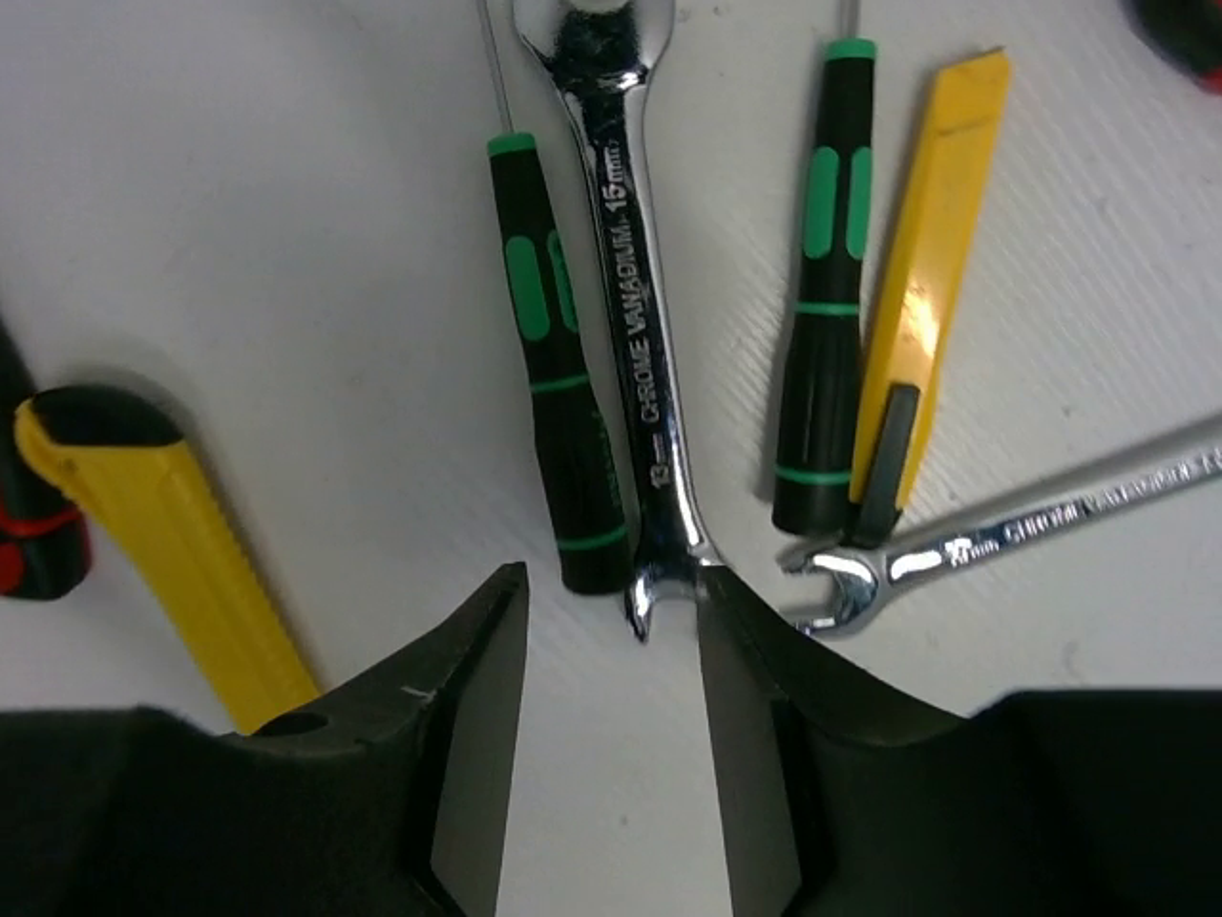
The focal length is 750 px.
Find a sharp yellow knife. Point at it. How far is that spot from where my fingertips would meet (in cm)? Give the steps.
Where the fingertips would meet: pixel (610, 582), depth ≈ 14.9 cm
Sharp yellow knife: pixel (961, 125), depth ≈ 14.3 cm
Forward = object depth - fingertip depth = 14.3 - 14.9 = -0.6 cm
Right of the fingertips ≈ 6.8 cm
Down from the fingertips ≈ -8.8 cm
Total distance = sqrt(forward^2 + right^2 + down^2) = sqrt((-0.6)^2 + 6.8^2 + (-8.8)^2) = 11.1 cm
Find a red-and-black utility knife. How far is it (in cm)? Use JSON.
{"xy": [44, 535], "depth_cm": 16.9}
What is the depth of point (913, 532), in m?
0.176
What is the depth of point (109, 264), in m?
0.160
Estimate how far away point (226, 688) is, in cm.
18.2
